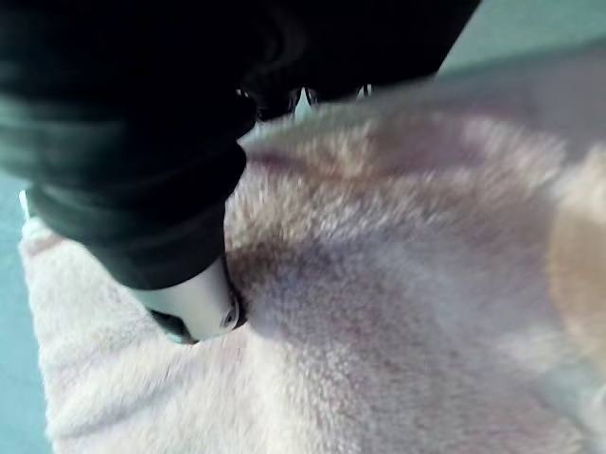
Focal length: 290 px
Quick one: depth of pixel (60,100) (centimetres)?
8.7 cm
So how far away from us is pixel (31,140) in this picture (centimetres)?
9.7 cm
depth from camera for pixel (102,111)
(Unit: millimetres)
94 mm
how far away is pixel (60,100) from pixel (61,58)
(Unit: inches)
0.5 in
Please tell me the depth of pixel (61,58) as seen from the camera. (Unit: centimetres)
8.0 cm
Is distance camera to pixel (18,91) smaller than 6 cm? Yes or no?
No
